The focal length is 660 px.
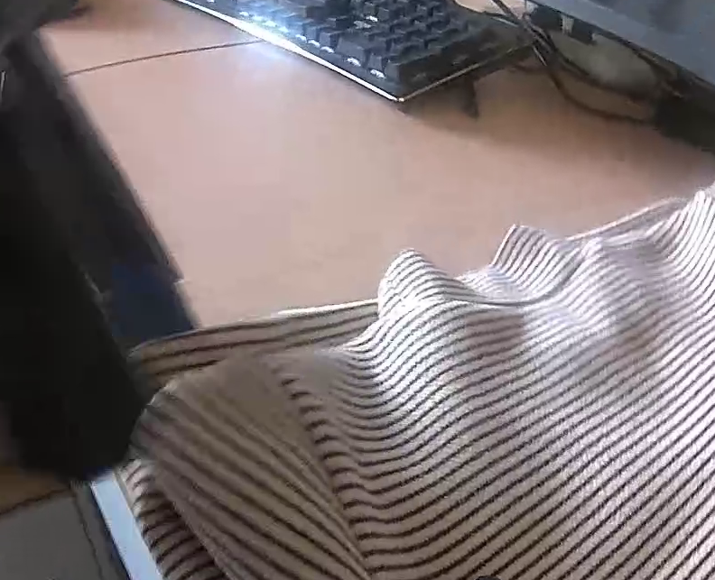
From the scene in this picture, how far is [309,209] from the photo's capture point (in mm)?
314

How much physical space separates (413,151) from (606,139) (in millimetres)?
159

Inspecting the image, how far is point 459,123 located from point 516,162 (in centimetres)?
5.6

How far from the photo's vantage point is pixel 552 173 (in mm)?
379

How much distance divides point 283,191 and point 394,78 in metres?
0.155

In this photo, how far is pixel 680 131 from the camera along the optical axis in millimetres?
482

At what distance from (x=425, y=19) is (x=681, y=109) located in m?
0.211

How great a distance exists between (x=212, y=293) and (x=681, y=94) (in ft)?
1.407

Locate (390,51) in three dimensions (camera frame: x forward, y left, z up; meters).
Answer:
(0.459, -0.027, 0.170)

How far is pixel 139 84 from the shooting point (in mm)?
444

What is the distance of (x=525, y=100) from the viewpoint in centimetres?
48.0

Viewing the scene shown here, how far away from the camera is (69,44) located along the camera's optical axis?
1.760 feet

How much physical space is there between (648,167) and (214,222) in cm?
28.9

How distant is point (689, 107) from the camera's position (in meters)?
0.481

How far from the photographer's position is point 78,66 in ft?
1.582

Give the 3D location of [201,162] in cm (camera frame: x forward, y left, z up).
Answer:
(34.7, 8.0, 6.9)

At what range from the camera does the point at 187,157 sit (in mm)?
351

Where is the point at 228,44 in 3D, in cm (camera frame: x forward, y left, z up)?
(52.9, 9.9, 20.8)
